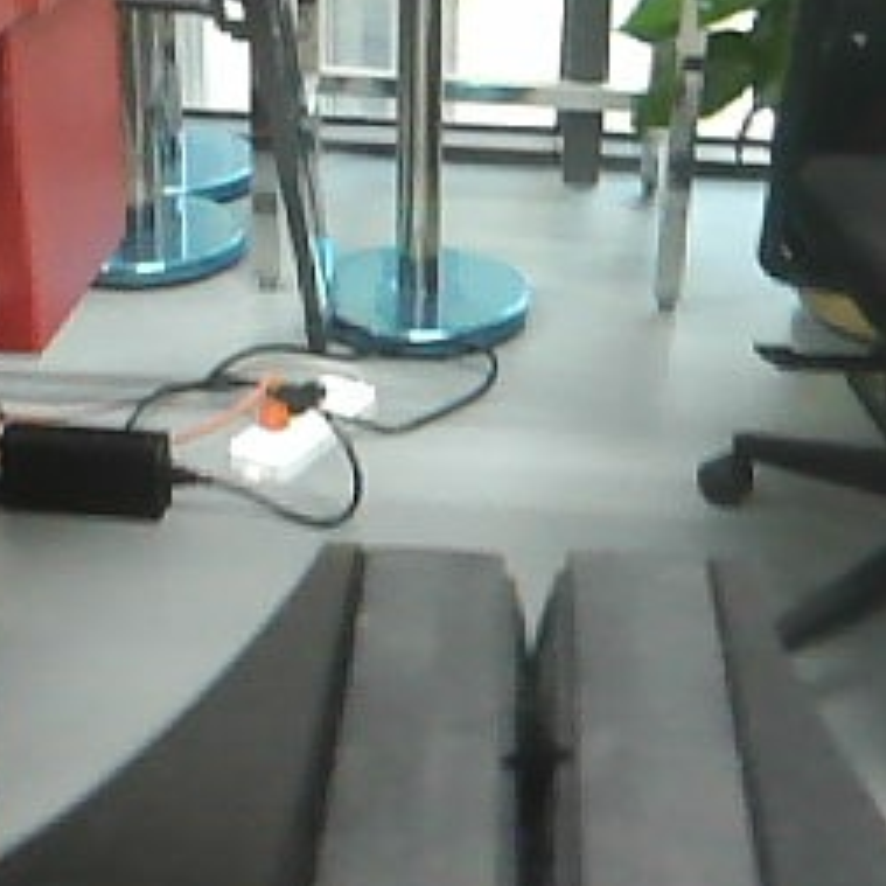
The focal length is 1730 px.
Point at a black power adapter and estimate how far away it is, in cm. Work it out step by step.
Position in the image: (57, 467)
Edge pixels: (0, 464), (174, 477)
Span in the image = √((174 − 0)² + (477 − 464)²) = 174 px
Real span ≈ 20.8 cm
Depth = focal length × real span / span in the image = 1730 × 20.8 / 174 = 206.8 cm
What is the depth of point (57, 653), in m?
1.791
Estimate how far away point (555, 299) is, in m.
2.837
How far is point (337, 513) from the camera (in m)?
2.107
